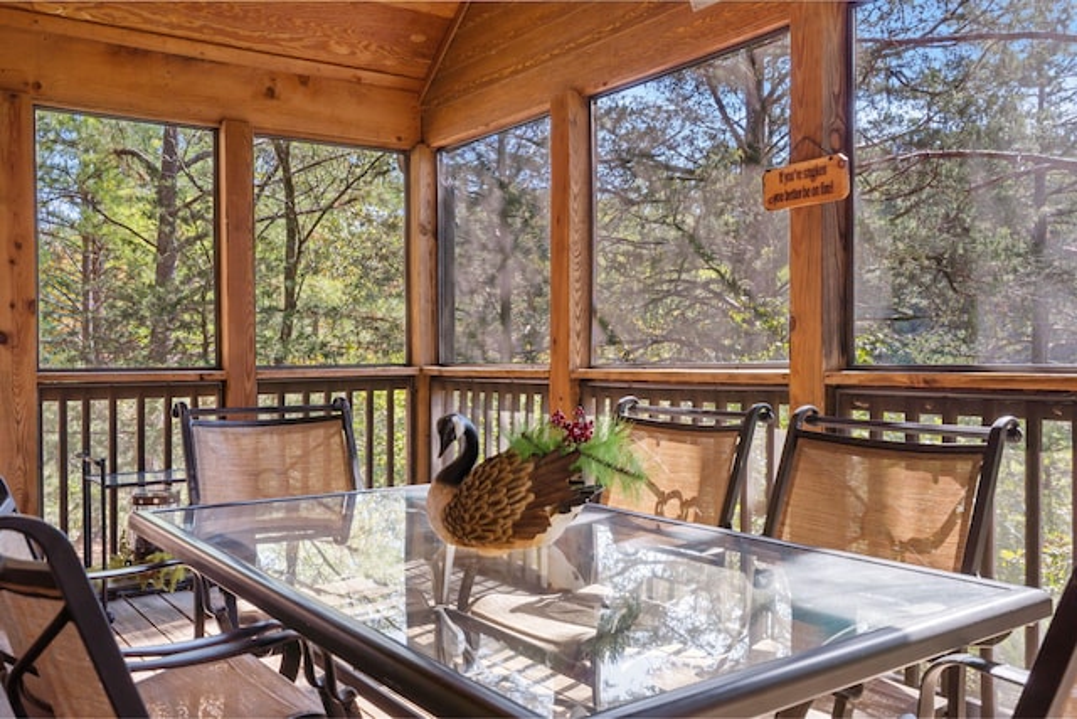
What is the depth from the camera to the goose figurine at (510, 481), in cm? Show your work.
Edge pixels: (429, 485), (580, 485)
True size parallel to the image plane ≈ 28.5 cm
Size in the image = 580 - 429 = 151 px
Focal length ≈ 910 px
Depth = focal length · true size / size in the image = 910 · 28.5 / 151 = 171.8 cm
